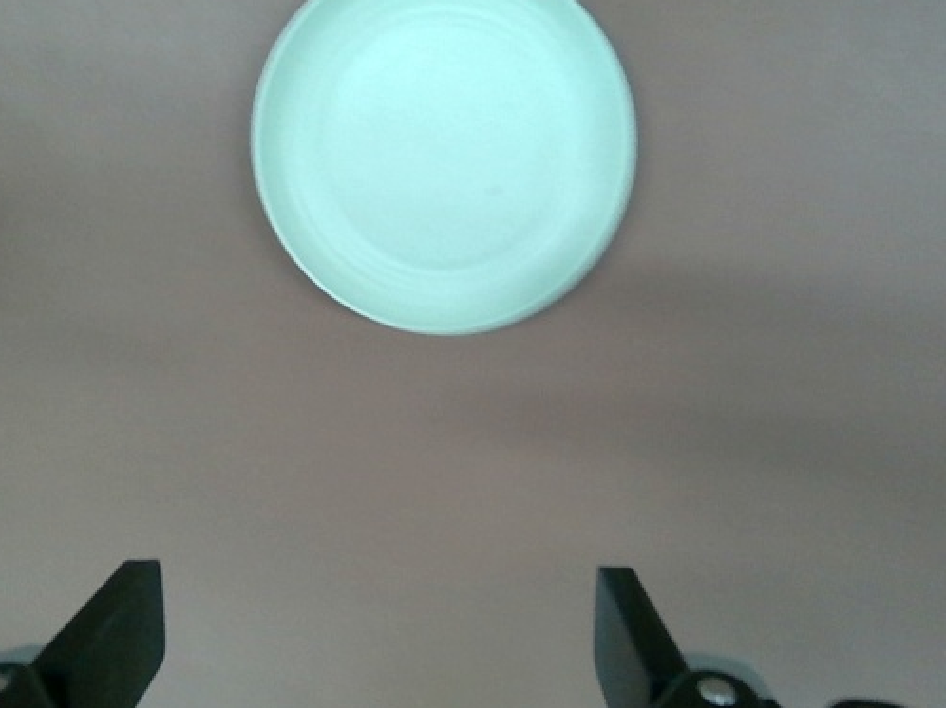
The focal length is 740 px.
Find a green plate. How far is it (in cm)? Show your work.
Position in the image: (447, 139)
Endpoints: (249, 141), (637, 141)
Size in the image = 637 − 249 = 388 px
Physical size ≈ 23.0 cm
Distance from the camera = focal length × physical size ÷ size in the image = 740 × 23.0 ÷ 388 = 43.9 cm
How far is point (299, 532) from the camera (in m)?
0.541
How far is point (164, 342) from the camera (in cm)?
50.8
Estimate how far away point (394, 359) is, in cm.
50.1
